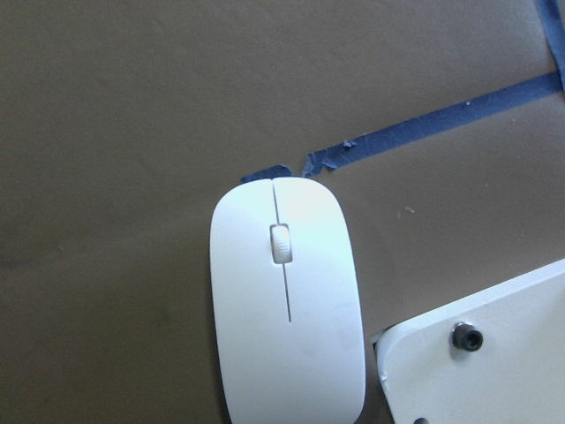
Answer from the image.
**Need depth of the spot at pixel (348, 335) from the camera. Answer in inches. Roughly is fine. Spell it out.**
six inches

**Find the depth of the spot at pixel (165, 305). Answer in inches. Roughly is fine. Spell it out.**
seven inches

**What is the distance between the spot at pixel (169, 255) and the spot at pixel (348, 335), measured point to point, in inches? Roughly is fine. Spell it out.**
three inches

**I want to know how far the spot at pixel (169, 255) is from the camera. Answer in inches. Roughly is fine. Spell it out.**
seven inches

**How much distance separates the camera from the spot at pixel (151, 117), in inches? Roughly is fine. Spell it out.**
seven inches

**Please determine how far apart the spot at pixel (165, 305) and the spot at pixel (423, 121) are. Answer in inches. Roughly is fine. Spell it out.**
six inches

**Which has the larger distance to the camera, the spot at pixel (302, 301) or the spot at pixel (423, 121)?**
the spot at pixel (423, 121)

